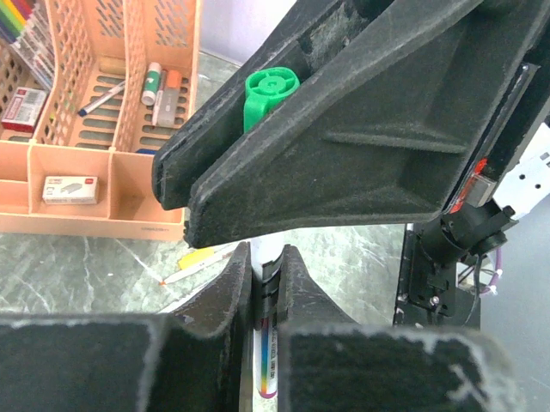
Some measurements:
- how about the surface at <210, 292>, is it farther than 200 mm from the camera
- No
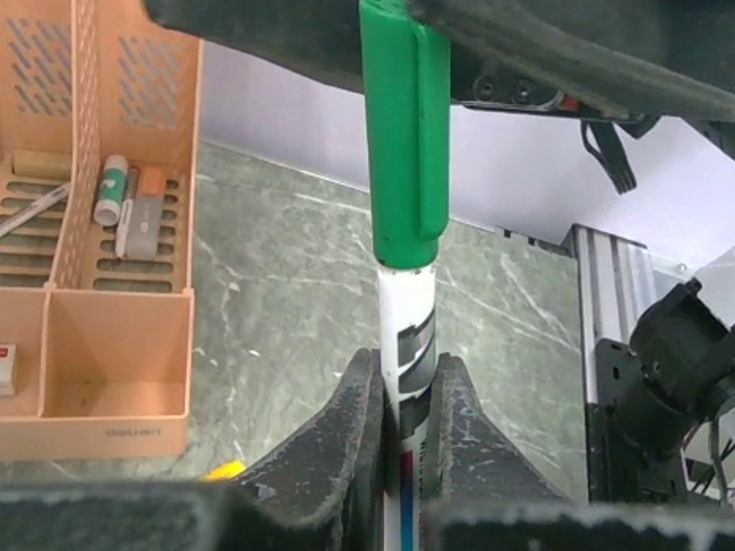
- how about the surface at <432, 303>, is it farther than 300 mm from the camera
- No
